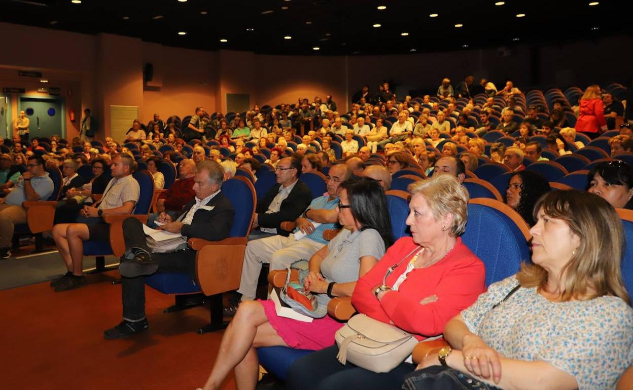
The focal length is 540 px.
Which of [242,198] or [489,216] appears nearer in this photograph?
[489,216]

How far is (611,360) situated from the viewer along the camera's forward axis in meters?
1.36

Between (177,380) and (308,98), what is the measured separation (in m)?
17.7

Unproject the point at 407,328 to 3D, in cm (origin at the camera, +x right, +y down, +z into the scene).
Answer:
(30, 44, 179)

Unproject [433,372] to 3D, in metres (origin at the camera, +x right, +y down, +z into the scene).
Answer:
(0.32, 0.49, 1.49)

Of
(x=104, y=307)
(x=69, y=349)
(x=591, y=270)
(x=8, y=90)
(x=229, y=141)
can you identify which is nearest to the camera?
(x=591, y=270)

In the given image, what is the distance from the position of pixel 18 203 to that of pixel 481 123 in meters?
7.94

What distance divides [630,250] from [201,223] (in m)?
2.55

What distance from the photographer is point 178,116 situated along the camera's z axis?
57.1 ft

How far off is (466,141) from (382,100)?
8827 millimetres

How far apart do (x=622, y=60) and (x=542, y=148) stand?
11.7 meters

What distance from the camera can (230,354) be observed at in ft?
7.36

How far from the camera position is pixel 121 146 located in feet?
37.6

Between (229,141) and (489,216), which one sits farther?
(229,141)

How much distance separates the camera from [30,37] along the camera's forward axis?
1366 cm

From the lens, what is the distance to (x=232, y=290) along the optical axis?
4.18 m

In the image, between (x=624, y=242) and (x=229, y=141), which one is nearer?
(x=624, y=242)

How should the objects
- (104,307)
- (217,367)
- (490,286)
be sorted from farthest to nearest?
(104,307), (217,367), (490,286)

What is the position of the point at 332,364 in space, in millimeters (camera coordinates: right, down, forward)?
(58, 604, 1921)

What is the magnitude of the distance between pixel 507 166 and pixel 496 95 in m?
8.76

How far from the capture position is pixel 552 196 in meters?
1.52

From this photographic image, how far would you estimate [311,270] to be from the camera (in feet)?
8.57

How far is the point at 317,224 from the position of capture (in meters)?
3.67
